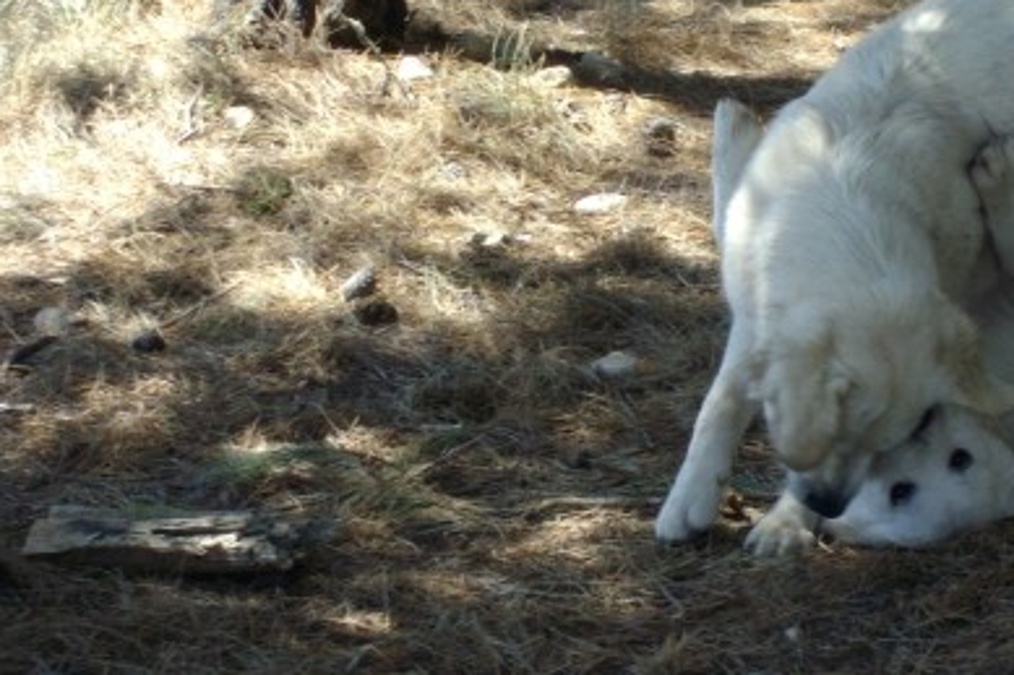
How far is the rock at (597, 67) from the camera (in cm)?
748.6
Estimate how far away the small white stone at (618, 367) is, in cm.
567.6
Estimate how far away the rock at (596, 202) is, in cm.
660.4
